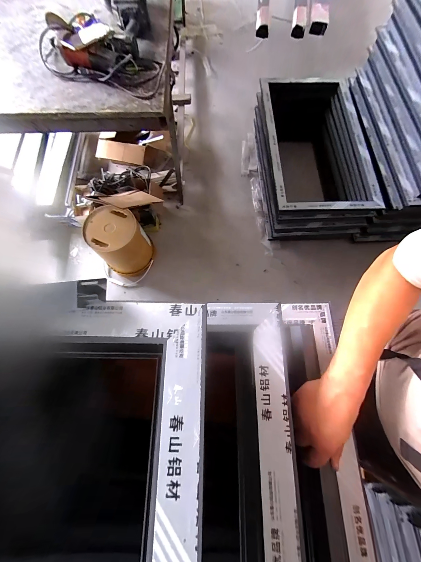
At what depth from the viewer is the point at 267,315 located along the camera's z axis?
0.335 metres

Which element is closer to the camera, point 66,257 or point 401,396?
point 401,396

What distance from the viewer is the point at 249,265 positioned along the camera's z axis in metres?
1.365

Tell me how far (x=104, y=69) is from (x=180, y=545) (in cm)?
113.0

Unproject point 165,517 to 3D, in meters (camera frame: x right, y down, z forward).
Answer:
(-0.044, 0.229, 0.202)

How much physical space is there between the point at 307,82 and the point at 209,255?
1.249m

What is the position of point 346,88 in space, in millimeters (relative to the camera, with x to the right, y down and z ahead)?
(823, -1166, 1265)

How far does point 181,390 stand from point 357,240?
1516 millimetres

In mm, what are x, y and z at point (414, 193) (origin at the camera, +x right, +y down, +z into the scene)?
(952, -407, 972)

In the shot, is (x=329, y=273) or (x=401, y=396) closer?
(x=401, y=396)

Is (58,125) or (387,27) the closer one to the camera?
(58,125)

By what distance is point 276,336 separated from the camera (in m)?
0.325

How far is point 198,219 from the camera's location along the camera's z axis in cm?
146.5

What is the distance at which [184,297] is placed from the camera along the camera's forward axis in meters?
1.335

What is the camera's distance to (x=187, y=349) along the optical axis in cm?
24.5

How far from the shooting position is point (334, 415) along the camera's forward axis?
313 millimetres

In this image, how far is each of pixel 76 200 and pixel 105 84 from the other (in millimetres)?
764

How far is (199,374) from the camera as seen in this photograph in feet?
0.779

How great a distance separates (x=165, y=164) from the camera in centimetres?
160.2

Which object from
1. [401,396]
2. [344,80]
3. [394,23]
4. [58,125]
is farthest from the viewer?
[344,80]

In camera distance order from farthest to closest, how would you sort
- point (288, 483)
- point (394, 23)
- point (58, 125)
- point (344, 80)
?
point (344, 80) → point (394, 23) → point (58, 125) → point (288, 483)

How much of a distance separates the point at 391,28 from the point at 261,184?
906 millimetres

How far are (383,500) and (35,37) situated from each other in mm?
2261
